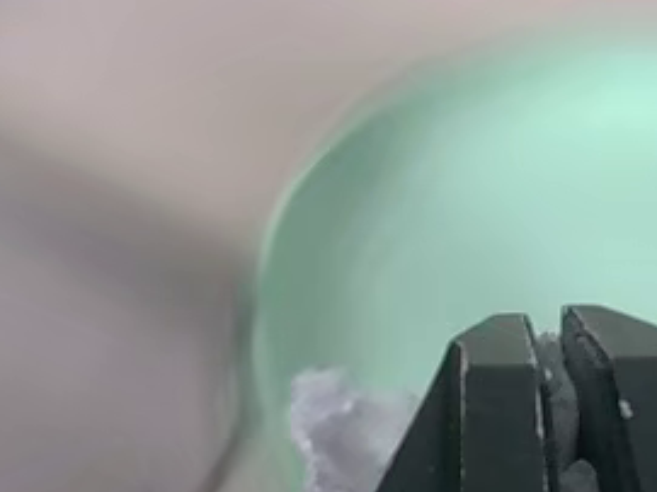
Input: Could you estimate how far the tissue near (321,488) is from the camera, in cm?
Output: 9.6 cm
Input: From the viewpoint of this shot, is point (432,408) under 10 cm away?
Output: yes
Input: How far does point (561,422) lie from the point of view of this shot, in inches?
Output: 3.3 in
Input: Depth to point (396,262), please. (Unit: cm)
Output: 22.4 cm
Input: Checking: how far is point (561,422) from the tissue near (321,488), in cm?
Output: 2.6 cm
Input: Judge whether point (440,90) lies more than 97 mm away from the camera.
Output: yes
